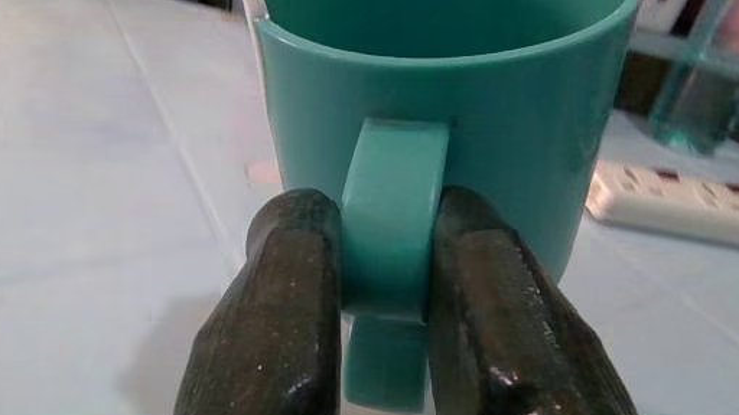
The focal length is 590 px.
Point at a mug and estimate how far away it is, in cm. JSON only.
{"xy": [433, 75], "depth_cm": 9.6}
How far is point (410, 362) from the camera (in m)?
0.097
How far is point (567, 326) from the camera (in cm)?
6.4
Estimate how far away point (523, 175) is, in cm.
11.4
